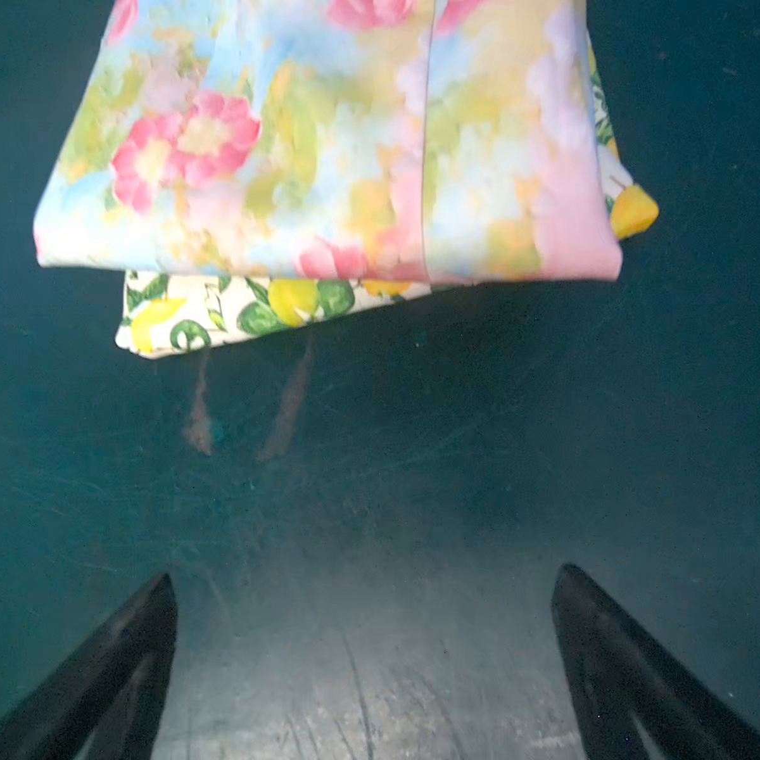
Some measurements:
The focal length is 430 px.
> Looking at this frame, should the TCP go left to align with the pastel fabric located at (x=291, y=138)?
yes
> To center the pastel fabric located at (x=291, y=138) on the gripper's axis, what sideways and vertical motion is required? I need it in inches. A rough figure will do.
1 inch to the left, 3 inches up
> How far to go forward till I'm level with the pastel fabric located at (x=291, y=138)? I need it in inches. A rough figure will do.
4 inches
